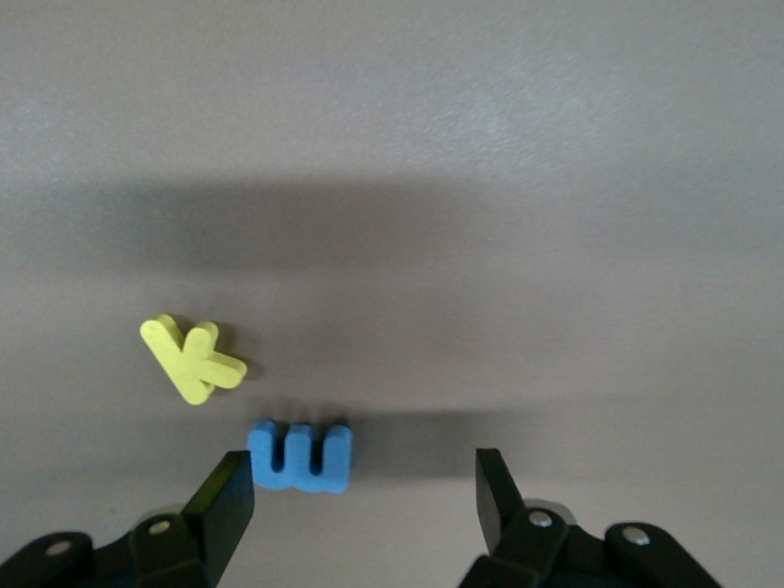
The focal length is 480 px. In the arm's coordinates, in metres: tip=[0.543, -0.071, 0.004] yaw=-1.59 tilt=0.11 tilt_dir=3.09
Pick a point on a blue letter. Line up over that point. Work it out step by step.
Blue letter: pixel (299, 456)
Going straight down, the gripper lands at: (365, 450)
Offset right in the picture ≈ -0.023 m
Offset up in the picture ≈ 0.003 m
Picture right, in the arm's axes = (cos(yaw), sin(yaw)) = (cos(-1.59), sin(-1.59)) = (-0.019, -1.000)
Picture up, in the arm's axes = (-sin(yaw), cos(yaw)) = (1.000, -0.019)
Move = offset right * picture right + offset up * picture up = -0.023 * (-0.019, -1.000) + 0.003 * (1.000, -0.019) = (0.003, 0.023) m
New position = tip + move = (0.543, -0.071) + (0.003, 0.023) = (0.546, -0.048) m
Length of the move = sqrt(0.003^2 + 0.023^2) = 0.023 m
Lined up before the move (within 0.02 m)? 0.023 >= 0.02, so no
